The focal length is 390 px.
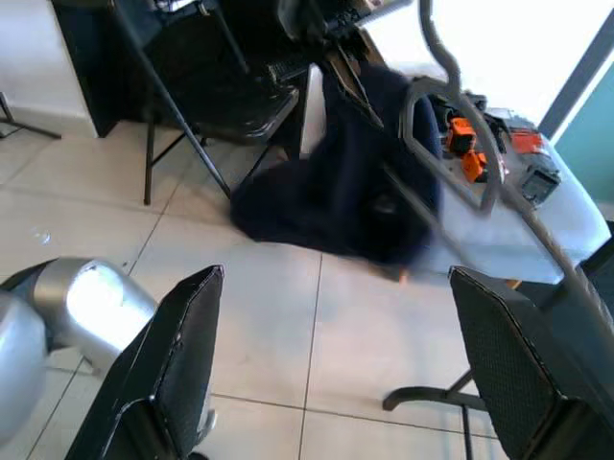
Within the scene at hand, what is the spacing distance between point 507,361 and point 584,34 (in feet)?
4.292

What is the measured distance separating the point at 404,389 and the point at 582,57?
3.339 feet

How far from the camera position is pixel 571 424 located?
0.066 metres

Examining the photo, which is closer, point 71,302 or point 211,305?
point 211,305

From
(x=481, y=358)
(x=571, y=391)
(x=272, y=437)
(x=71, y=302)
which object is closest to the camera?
(x=571, y=391)

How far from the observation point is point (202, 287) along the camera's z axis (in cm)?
9.1

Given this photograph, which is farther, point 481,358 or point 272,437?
point 272,437

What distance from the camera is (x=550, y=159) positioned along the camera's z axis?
1.031m

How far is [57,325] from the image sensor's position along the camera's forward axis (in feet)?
1.136

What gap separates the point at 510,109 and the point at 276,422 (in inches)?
43.41

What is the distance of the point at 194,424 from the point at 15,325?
0.987 feet

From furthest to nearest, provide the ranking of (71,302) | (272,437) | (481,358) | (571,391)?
1. (272,437)
2. (71,302)
3. (481,358)
4. (571,391)

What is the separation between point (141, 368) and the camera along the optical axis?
0.238 feet

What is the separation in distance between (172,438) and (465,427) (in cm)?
94.8

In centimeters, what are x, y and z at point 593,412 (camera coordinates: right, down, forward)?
(4.7, 3.1, 6.3)

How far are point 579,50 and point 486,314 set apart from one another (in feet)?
4.270

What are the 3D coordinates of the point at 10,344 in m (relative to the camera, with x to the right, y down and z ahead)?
(-0.223, 0.090, 0.291)

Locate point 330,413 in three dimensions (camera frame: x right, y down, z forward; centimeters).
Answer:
(5.4, 43.1, 88.0)

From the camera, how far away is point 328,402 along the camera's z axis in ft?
2.930

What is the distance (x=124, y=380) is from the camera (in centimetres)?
7.1

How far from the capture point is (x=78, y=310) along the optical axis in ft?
1.161

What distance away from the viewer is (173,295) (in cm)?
9.9
